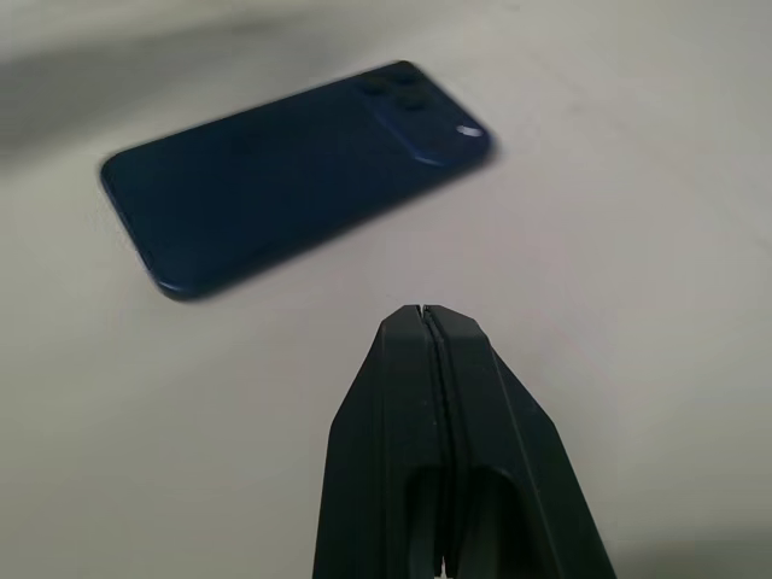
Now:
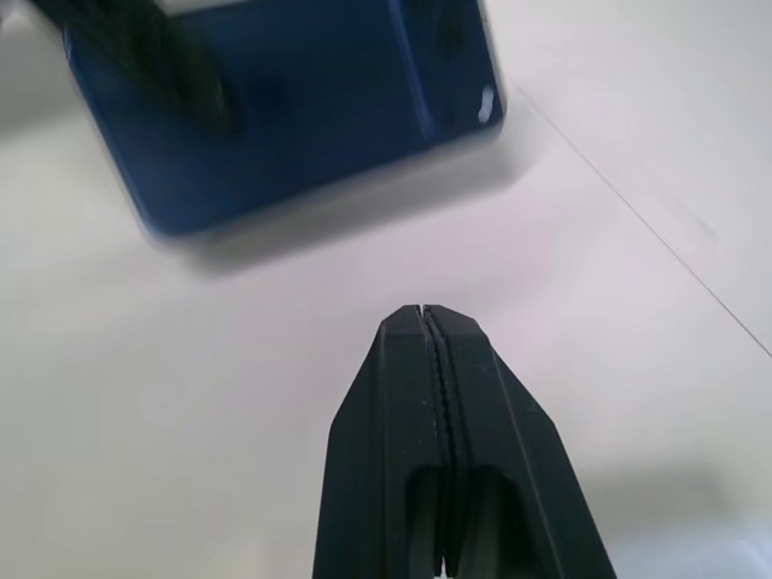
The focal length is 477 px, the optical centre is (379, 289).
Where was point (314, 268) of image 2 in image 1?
hidden
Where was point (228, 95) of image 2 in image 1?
moved
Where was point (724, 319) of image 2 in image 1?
out of view
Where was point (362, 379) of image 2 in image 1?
on the gripper
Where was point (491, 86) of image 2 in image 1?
moved
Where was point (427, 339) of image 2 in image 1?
on the gripper
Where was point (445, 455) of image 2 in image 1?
on the gripper
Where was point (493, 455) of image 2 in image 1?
on the gripper
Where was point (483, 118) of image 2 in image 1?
moved
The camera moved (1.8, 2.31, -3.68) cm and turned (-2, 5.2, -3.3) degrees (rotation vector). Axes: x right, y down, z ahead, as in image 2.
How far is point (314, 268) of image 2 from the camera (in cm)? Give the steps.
Same point in image 1: hidden, so can't triangulate
Depth: about 19.4 cm
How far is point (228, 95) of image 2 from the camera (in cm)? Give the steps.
Same point in image 1: it moved, so can't triangulate
Depth: about 15.6 cm
